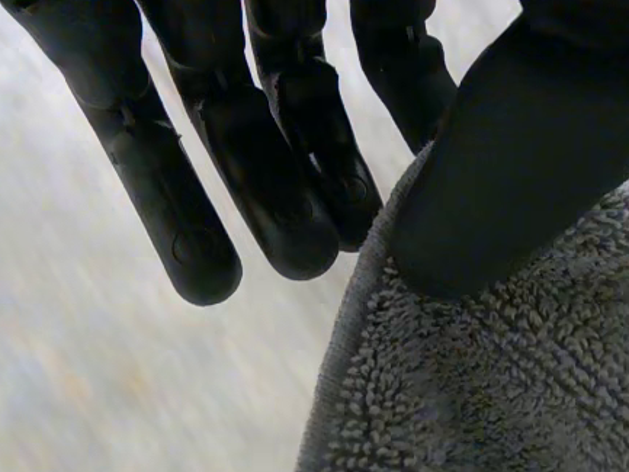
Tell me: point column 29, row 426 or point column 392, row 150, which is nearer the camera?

Point column 29, row 426.

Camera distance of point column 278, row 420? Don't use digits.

Six hundred seventy-seven millimetres.

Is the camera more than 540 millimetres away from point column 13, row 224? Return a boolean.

True

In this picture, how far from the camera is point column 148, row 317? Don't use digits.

Six hundred eighty-seven millimetres.

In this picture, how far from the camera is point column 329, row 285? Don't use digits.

Seven hundred twenty-seven millimetres.

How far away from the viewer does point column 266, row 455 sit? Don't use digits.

Six hundred sixty-five millimetres.

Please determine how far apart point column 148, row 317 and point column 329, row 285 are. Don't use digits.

Two hundred twenty millimetres.

